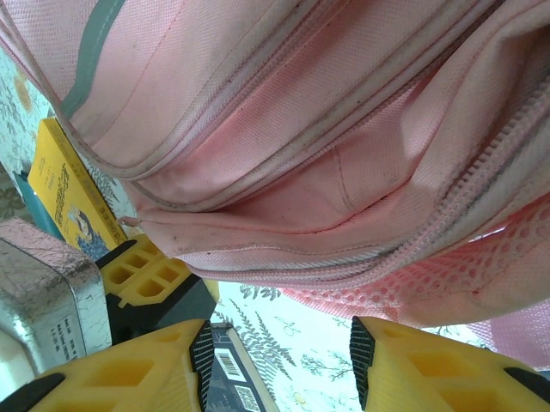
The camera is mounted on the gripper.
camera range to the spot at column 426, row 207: 9.3 cm
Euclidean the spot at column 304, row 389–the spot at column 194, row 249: 17.5 cm
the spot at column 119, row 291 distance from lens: 15.0 cm
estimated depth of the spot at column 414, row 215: 9.6 cm
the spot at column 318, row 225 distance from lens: 12.0 cm
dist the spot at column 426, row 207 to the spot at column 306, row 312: 14.0 cm
